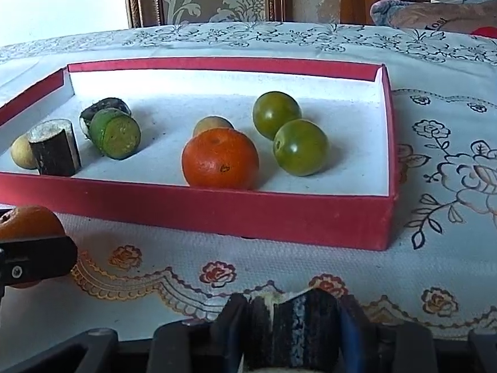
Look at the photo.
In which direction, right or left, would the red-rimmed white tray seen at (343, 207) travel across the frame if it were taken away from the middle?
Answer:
right
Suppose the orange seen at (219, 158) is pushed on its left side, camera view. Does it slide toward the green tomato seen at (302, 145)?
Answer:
yes
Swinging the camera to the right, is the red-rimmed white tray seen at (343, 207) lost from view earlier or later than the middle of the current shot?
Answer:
later
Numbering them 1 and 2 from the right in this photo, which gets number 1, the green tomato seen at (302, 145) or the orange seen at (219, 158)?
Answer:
the green tomato
